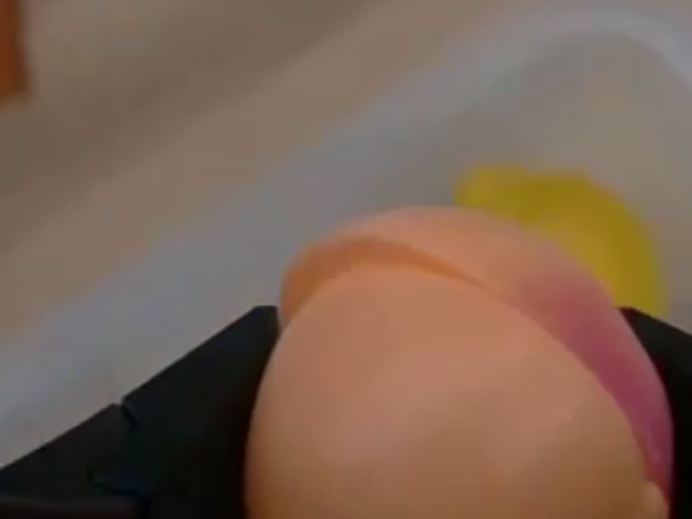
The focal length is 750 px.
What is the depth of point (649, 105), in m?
0.20
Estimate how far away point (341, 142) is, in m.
0.20
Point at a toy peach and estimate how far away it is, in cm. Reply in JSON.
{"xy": [457, 471], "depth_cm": 6.7}
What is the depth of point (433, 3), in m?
0.20
